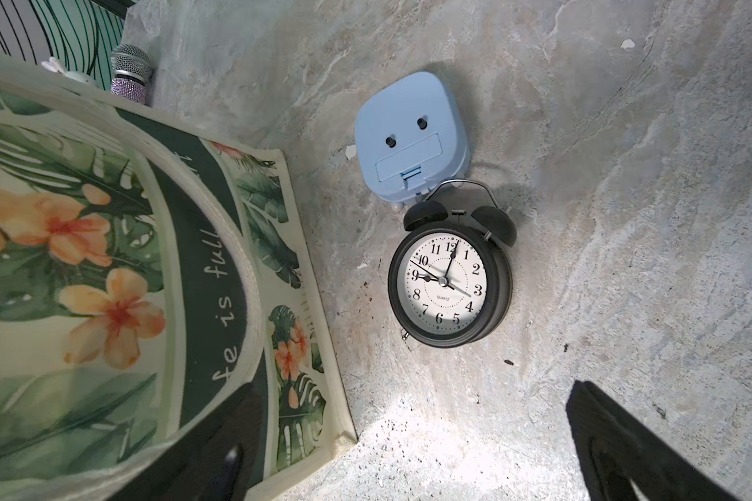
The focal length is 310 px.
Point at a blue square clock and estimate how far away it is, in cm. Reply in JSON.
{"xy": [412, 140], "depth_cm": 25.5}
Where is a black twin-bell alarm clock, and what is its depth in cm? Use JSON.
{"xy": [448, 280], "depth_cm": 22.8}
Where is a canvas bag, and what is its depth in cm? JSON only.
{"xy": [102, 261], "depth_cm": 16.4}
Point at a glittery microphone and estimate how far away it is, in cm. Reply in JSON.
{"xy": [131, 74], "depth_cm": 49.1}
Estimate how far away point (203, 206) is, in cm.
22.7
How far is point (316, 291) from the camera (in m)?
0.308
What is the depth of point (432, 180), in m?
0.248
